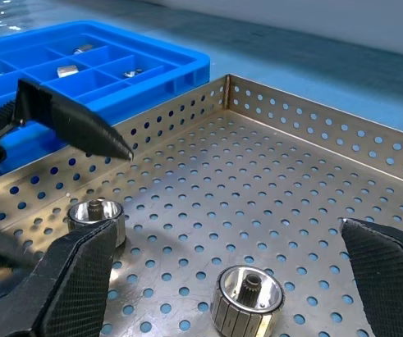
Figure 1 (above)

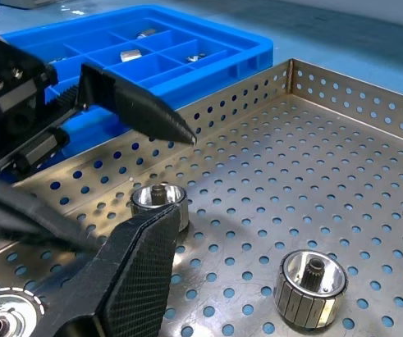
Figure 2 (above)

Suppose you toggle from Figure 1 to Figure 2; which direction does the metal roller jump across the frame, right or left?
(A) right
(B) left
(A) right
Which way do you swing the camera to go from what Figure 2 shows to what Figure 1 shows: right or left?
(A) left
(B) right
(B) right
